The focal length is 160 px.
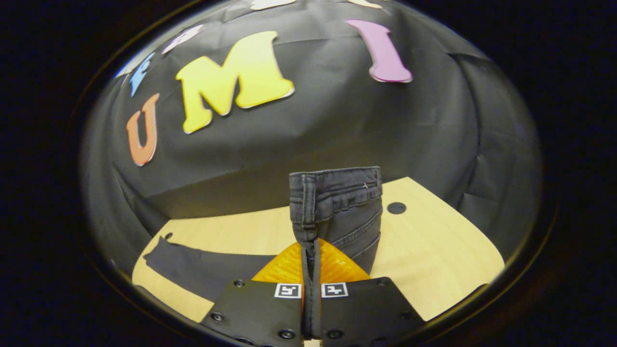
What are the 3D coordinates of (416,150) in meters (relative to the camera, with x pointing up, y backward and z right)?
(0.106, -0.440, 0.376)

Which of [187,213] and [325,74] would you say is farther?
[187,213]

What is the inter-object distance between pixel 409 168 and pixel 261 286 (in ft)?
1.871

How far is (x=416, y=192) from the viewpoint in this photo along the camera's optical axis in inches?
15.47

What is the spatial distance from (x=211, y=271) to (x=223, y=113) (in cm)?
47.3

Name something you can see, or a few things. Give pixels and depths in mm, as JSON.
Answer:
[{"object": "jeans", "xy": [337, 212], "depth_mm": 135}]

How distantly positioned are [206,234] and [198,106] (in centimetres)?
48.0

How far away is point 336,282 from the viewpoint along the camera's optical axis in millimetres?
71

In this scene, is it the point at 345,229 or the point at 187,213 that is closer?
the point at 345,229

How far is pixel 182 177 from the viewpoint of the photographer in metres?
0.436

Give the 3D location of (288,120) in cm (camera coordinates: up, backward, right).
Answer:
(16.7, -37.1, -5.3)

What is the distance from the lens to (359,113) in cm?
38.4

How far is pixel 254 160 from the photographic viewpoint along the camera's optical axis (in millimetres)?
425

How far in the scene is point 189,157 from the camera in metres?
0.399

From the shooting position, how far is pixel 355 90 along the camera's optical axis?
13.61 inches

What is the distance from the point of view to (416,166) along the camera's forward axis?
0.461 meters

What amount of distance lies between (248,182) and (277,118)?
9.37 inches
